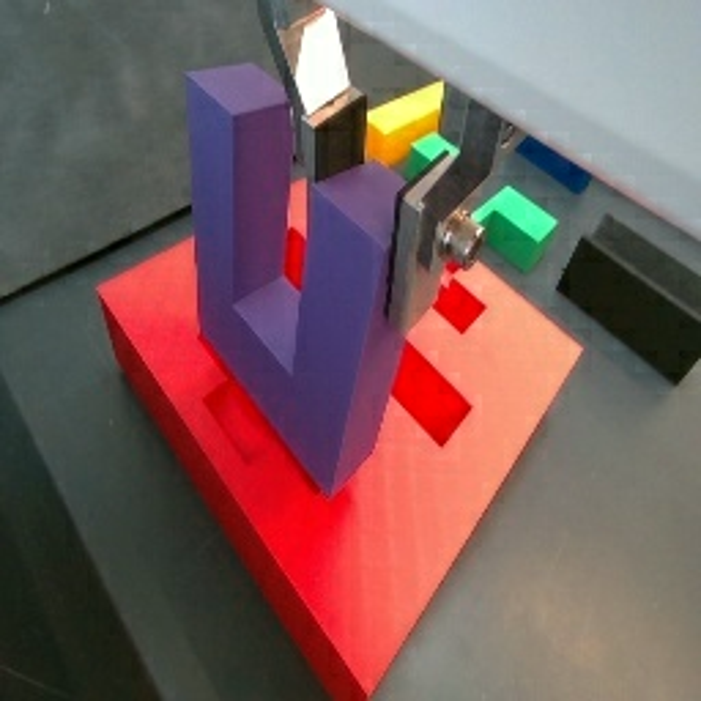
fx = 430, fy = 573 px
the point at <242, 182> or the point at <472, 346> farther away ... The point at <472, 346>.
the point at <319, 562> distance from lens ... 196 mm.
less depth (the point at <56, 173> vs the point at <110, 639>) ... The point at <110, 639>.
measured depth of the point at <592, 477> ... 308 mm.
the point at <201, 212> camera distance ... 190 mm.
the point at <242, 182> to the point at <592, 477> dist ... 287 mm.
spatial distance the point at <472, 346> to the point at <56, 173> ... 328 mm.
